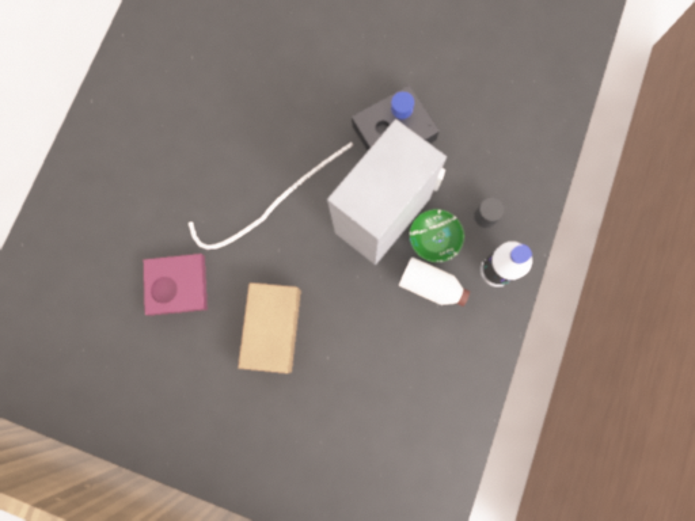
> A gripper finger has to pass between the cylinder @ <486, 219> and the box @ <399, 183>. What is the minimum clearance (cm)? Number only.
8.8
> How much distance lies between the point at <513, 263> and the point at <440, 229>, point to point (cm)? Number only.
18.4
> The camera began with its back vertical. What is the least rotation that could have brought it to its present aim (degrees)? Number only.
79
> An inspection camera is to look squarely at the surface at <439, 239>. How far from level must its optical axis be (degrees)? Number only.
90
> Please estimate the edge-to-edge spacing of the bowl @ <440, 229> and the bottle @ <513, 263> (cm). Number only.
4.8
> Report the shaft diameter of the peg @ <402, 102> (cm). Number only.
4.0
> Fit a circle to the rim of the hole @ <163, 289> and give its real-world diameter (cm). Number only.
4.9
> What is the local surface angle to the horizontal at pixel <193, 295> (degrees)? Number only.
0
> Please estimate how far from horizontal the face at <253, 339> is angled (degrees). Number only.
0
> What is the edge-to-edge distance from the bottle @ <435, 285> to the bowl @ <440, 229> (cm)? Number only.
0.8
